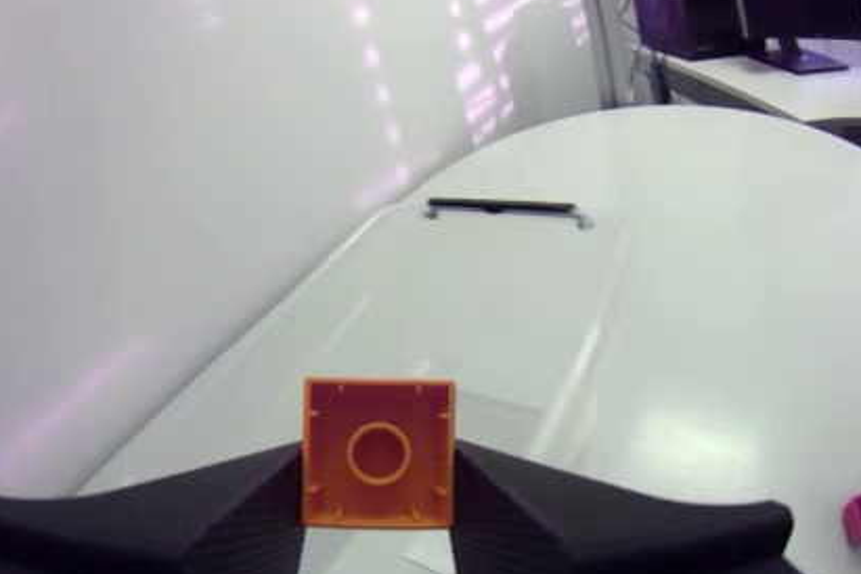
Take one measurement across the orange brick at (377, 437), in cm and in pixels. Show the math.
Actual span ≈ 3.1 cm
Endpoints: (376, 526), (379, 380)
Apparent span = √((379 - 376)² + (526 - 380)²) = 146 px
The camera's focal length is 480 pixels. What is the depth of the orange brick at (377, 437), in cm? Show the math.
Distance = focal length × actual span / apparent span = 480 × 3.1 / 146 = 10.2 cm
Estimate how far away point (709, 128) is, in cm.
64.4
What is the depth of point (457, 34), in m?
0.78
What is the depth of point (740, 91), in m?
0.75
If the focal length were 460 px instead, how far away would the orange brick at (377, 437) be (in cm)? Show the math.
Distance = focal length × actual span / apparent span = 460 × 3.1 / 146 = 9.8 cm
